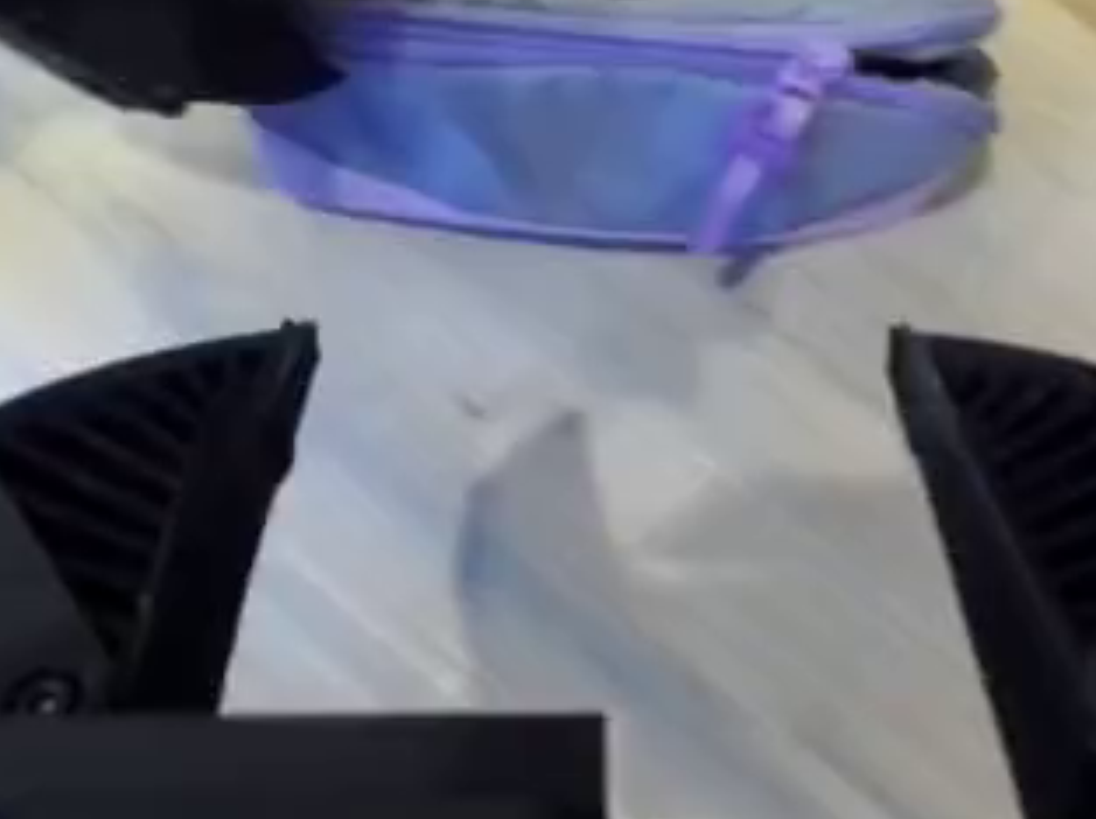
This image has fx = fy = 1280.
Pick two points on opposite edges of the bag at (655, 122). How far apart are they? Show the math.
Physical size: about 21.4 cm
Opposite edges: (259, 149), (989, 101)
Size in pixels = sqrt((989 - 259)^2 + (149 - 101)^2) = 732 px
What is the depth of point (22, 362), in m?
0.418
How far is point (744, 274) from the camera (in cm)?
39.8
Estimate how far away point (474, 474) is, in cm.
39.7
